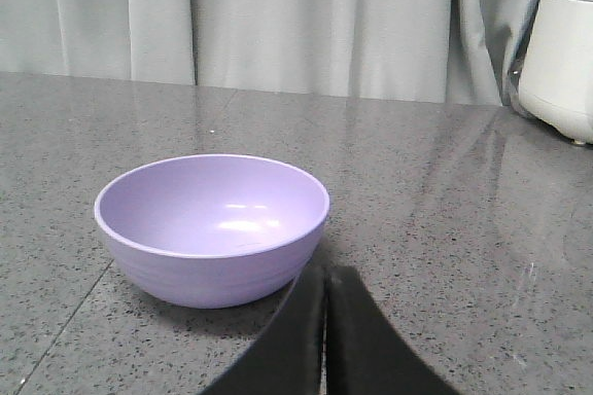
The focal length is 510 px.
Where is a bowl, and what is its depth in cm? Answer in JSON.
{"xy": [213, 227], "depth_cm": 34.5}
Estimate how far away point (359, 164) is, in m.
0.520
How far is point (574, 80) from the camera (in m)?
0.590
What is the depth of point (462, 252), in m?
0.373
